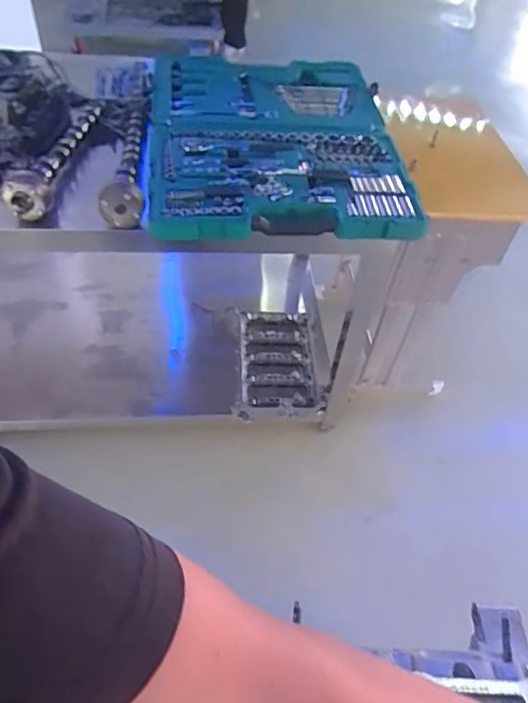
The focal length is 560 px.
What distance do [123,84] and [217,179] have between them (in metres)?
0.66

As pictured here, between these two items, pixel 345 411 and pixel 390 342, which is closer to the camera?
pixel 390 342

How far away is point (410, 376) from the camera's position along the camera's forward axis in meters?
1.77

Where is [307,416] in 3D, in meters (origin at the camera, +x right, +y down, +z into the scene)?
(0.126, 0.190, 1.617)

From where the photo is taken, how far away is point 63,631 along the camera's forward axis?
0.17 m

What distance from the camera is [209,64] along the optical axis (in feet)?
5.01

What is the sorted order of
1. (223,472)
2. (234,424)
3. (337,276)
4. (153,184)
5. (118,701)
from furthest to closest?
1. (337,276)
2. (223,472)
3. (234,424)
4. (153,184)
5. (118,701)

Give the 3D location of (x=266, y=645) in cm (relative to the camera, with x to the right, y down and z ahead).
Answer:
(0.1, 11.0, 20.6)

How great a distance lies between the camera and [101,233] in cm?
111.1

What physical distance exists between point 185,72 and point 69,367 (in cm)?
92.9

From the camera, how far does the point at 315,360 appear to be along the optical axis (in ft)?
5.56

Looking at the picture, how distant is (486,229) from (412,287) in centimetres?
22.7

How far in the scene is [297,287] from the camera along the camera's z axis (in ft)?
7.12

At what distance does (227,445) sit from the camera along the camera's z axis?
1.68m

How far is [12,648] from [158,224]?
3.146 feet

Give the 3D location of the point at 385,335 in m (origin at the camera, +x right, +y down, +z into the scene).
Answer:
(0.352, -0.045, 1.619)

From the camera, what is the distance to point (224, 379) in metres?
1.78

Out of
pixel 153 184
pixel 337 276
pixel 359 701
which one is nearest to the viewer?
pixel 359 701

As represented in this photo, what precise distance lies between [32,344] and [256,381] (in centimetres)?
70.7

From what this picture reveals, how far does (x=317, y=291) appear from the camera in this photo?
2173 mm

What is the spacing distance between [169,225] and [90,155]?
0.36 meters

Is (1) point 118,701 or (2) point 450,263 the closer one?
(1) point 118,701

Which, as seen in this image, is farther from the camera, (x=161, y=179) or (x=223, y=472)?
(x=223, y=472)
